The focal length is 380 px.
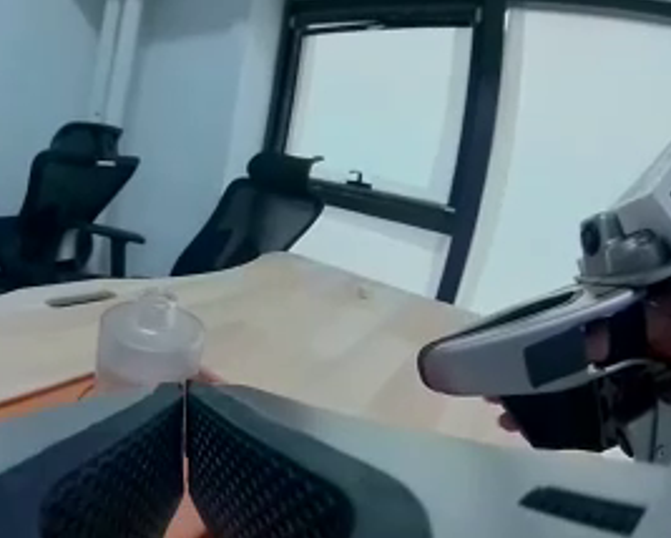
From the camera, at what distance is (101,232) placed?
119.7cm

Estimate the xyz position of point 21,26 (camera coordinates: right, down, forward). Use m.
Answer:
(-1.482, -1.230, 1.198)

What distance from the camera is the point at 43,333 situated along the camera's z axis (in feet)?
1.20

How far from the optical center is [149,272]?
5.839 feet

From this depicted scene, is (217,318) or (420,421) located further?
(217,318)

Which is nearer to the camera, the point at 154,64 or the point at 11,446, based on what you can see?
the point at 11,446

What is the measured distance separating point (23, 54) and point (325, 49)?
5.111 feet

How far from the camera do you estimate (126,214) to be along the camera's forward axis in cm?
180.6

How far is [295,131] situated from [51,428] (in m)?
1.81

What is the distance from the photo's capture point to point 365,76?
1584 mm

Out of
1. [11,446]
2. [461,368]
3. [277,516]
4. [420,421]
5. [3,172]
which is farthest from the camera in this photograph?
[3,172]

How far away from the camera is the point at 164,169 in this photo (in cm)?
166.0

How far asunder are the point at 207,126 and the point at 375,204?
79.8cm

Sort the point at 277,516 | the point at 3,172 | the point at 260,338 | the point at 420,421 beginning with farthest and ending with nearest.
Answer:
1. the point at 3,172
2. the point at 260,338
3. the point at 420,421
4. the point at 277,516

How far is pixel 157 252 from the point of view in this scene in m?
1.74

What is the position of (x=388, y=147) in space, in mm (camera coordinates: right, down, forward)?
(235, -491, 1606)

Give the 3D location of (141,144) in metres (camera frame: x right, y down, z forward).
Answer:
(-0.958, -0.636, 1.700)

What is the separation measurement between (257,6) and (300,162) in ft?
2.48

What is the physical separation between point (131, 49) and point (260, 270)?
1412 mm

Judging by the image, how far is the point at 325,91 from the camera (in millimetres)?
1662

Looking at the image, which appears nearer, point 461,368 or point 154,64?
point 461,368

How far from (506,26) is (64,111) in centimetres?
215.8

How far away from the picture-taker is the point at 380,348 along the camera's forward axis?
0.65 m
